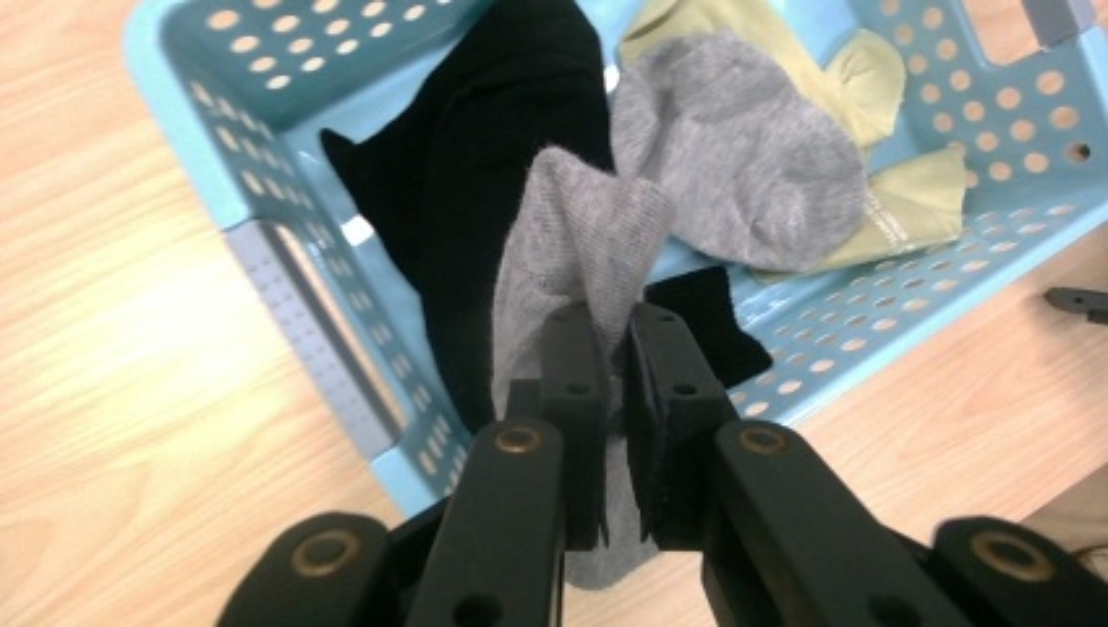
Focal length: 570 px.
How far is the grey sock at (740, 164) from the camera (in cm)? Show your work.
Real size ≈ 12.1 cm
Opposite edges: (637, 61), (829, 253)
Size in pixels = √((829 - 637)² + (253 - 61)²) = 272 px
Distance from the camera = focal length × real size / size in pixels = 570 × 12.1 / 272 = 25.4 cm
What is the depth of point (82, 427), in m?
0.233
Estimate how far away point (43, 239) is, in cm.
22.7
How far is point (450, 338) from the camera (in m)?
0.234
